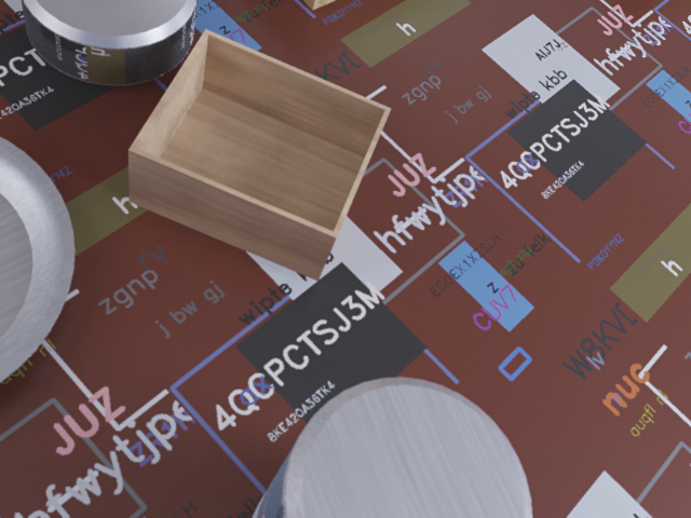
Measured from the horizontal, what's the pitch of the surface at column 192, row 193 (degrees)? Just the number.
90
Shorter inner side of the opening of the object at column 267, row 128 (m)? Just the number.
0.08
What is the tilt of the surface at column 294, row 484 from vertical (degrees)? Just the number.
45
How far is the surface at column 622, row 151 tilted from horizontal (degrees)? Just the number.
0
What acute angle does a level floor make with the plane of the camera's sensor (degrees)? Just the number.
32
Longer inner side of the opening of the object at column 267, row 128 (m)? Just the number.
0.09
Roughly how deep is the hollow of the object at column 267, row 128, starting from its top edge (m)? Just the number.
0.04
